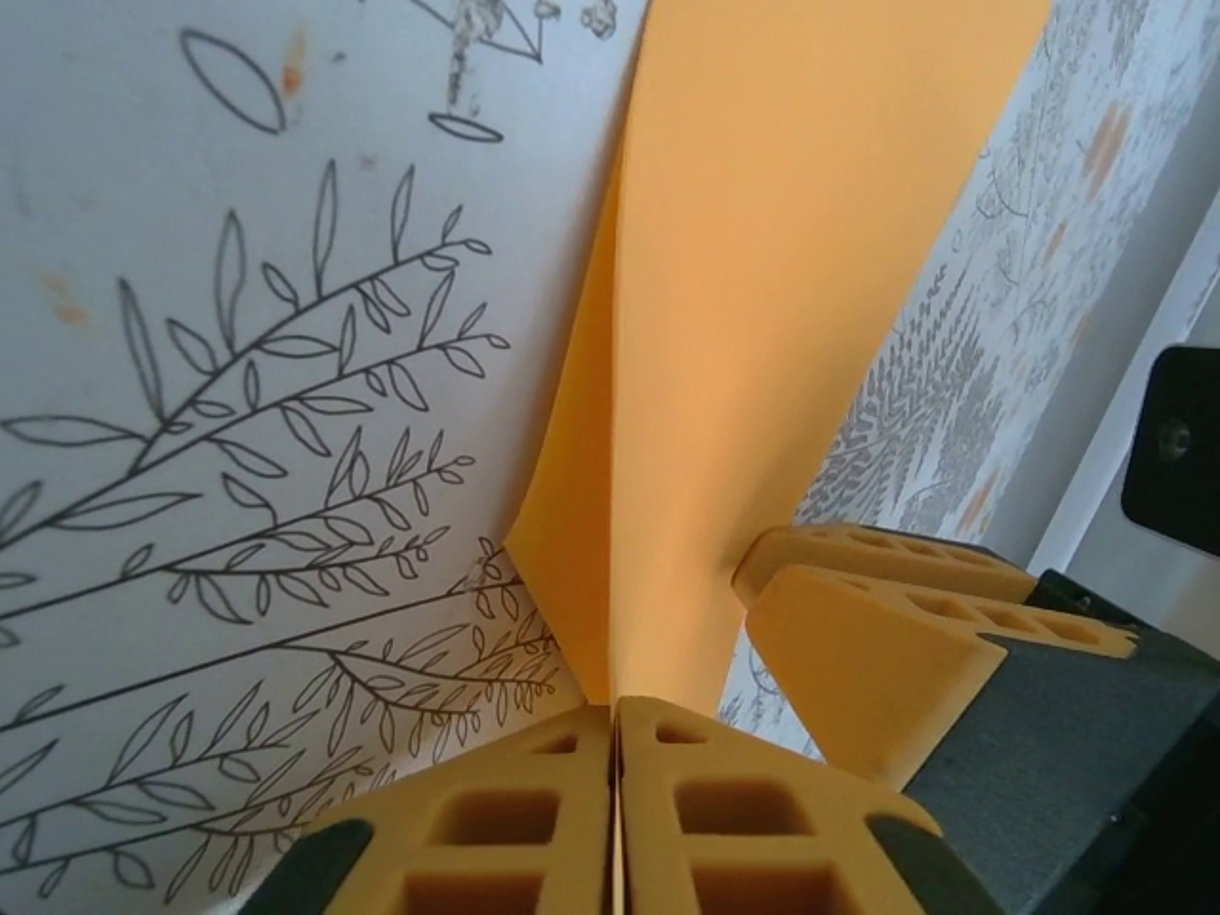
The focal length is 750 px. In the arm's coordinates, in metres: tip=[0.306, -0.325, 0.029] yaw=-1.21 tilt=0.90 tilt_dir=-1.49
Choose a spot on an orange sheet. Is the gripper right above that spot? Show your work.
Orange sheet: pixel (803, 142)
Going straight down, the gripper lands at: (514, 663)
Gap right in the picture ≈ 0.060 m
Gap up in the picture ≈ 0.055 m
Picture right, in the arm's axes = (cos(yaw), sin(yaw)) = (cos(-1.21), sin(-1.21)) = (0.353, -0.936)
Picture up, in the arm's axes = (-sin(yaw), cos(yaw)) = (0.936, 0.353)
Move = gap right × picture right + gap up × picture up = 0.060 × (0.353, -0.936) + 0.055 × (0.936, 0.353) = (0.073, -0.037) m
New position = tip + move = (0.306, -0.325) + (0.073, -0.037) = (0.379, -0.362) m
Distance to move = √(0.073² + (-0.037)²) = 0.082 m
Lined up (within 0.02 m)? 0.082 ≥ 0.02, so no
